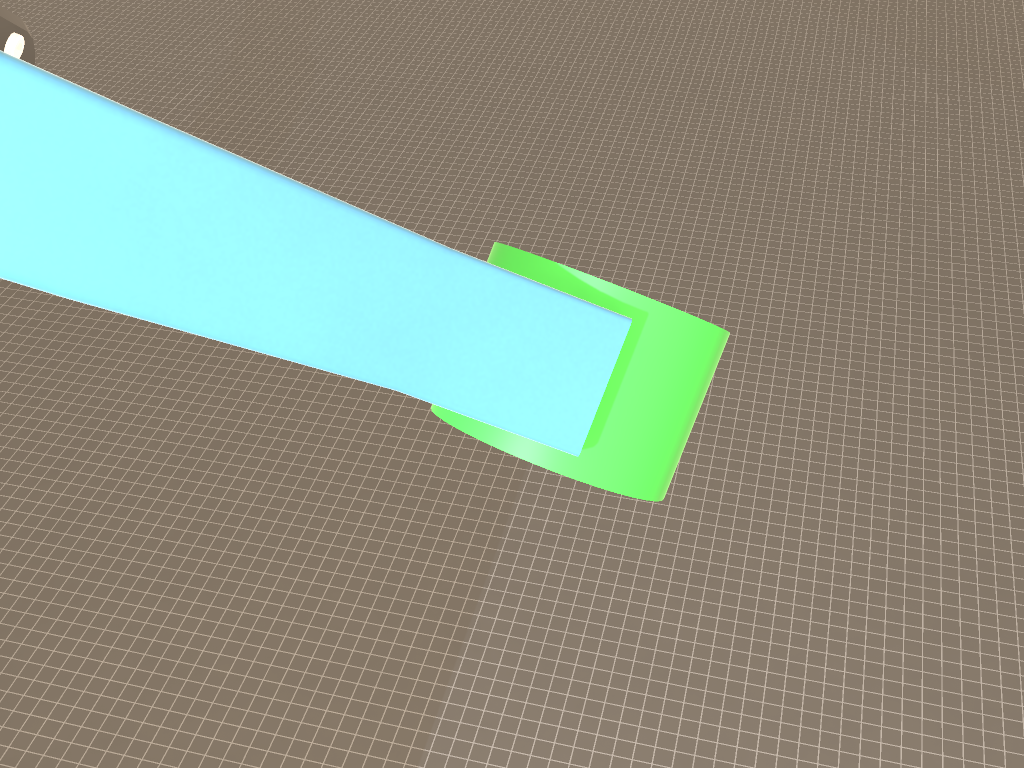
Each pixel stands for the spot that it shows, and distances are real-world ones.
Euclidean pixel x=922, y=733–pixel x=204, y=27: 2.03 meters
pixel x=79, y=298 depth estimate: 0.15 meters
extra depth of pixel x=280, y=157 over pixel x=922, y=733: 0.91 meters
